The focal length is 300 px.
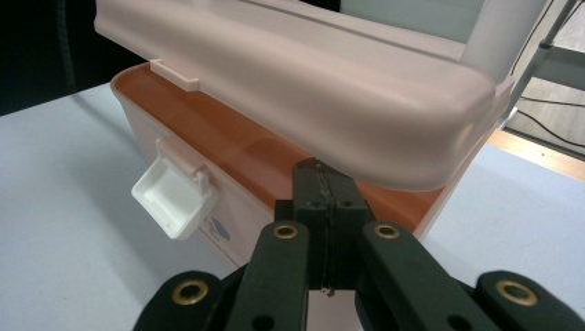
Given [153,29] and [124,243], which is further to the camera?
[124,243]

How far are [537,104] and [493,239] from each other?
1849 mm

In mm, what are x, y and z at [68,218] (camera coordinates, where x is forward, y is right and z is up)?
(271, -204, -49)

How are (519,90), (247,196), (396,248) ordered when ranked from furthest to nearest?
1. (519,90)
2. (247,196)
3. (396,248)

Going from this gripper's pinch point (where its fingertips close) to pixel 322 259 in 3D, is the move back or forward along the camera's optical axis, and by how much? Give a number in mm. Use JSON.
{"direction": "back", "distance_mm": 34}

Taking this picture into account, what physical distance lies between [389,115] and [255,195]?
0.058m

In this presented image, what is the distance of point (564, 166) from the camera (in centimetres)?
36.6

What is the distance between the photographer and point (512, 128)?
4.797 feet

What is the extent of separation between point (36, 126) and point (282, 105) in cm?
42.9

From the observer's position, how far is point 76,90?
500 millimetres

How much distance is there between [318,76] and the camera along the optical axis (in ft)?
0.254

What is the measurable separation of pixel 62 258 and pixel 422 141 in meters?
0.290

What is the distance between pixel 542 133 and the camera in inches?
56.78

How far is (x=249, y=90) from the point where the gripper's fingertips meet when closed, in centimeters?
4.2

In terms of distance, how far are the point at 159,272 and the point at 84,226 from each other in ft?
0.295

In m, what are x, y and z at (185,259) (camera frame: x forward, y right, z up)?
(0.244, -0.087, -0.077)

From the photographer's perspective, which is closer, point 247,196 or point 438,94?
point 438,94

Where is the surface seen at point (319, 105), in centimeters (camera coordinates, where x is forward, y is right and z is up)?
(7.9, 0.7, 1.6)

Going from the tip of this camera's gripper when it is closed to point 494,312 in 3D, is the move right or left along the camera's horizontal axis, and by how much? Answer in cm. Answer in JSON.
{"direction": "right", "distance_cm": 2.7}

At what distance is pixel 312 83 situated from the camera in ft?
0.256

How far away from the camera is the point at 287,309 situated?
49mm

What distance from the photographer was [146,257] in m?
0.245

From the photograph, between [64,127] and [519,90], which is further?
[519,90]

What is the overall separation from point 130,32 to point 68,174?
0.238 m

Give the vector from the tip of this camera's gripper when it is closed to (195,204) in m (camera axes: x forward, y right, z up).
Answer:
(0.034, -0.056, -0.013)

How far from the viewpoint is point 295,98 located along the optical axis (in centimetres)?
8.3

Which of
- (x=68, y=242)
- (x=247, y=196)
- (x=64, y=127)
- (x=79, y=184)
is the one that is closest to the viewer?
(x=247, y=196)
